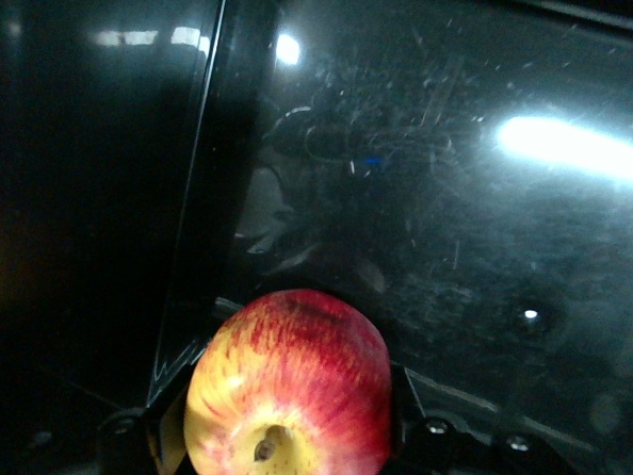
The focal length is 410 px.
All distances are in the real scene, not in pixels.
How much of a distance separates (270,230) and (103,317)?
2.74 inches

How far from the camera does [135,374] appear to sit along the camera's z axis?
0.588ft

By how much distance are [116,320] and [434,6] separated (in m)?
0.162

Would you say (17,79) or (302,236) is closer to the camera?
(17,79)

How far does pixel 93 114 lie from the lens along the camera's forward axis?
4.61 inches

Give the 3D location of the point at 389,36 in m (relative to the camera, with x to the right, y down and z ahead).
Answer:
(0.026, -0.072, 0.148)

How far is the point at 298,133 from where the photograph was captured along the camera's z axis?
0.160 metres

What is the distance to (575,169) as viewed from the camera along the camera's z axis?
0.145 metres

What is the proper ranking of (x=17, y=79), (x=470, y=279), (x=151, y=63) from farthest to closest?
(x=470, y=279) → (x=151, y=63) → (x=17, y=79)

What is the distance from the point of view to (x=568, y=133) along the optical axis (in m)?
0.143

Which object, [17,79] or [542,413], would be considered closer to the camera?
[17,79]

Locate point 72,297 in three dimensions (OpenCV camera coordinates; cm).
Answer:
(-7.8, 1.9, 13.2)

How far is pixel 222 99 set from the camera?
0.529 feet

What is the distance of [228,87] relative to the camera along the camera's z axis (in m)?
0.160

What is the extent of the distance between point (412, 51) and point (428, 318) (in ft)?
0.335

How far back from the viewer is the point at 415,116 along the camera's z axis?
0.152 m

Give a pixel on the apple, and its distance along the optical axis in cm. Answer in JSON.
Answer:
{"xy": [290, 396], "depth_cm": 11.1}

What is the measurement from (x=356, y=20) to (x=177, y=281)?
0.418ft
